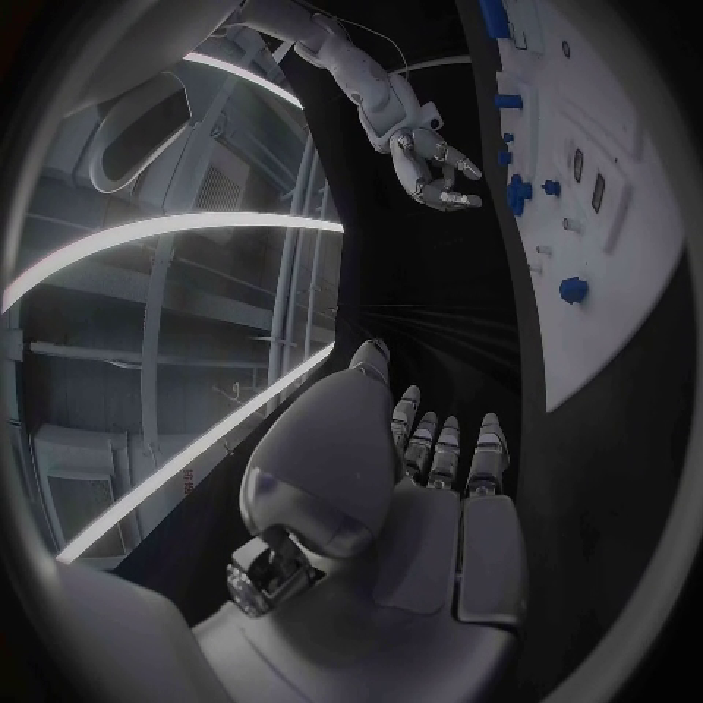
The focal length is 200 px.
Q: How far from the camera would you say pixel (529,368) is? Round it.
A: Pixel (529,368) sits about 23 cm away.
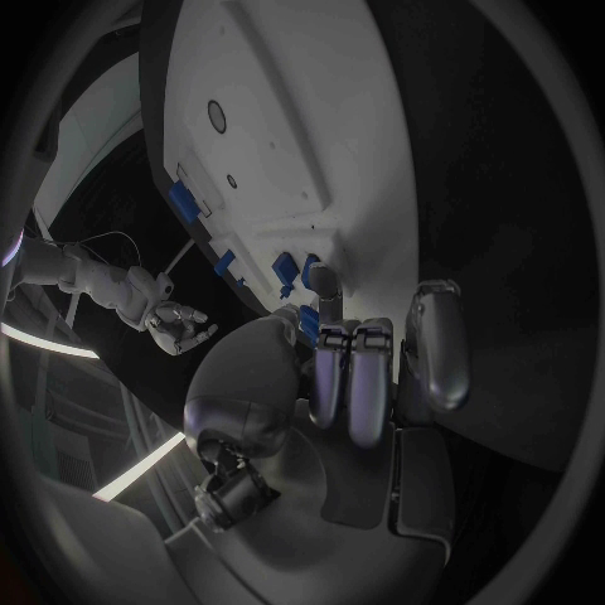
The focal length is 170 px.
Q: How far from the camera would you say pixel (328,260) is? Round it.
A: Pixel (328,260) sits about 12 cm away.
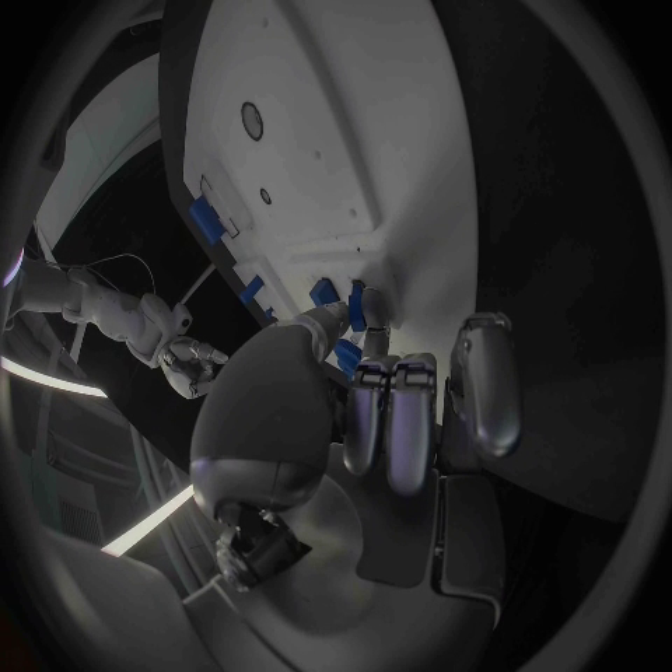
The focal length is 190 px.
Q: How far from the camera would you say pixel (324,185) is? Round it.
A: Pixel (324,185) sits about 9 cm away.
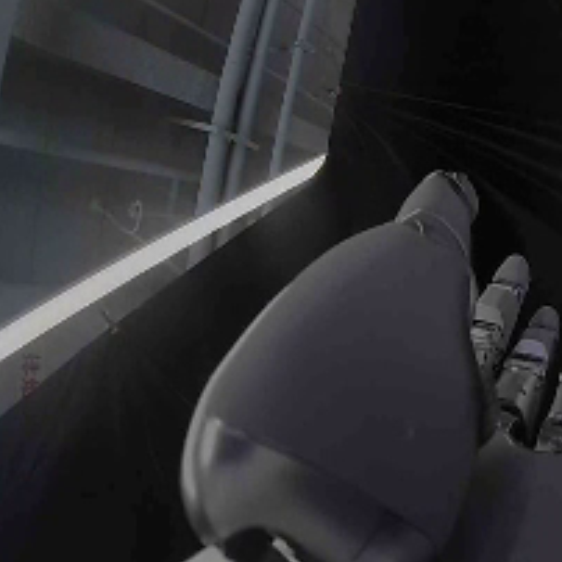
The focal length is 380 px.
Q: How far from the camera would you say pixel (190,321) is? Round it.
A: Pixel (190,321) sits about 106 cm away.
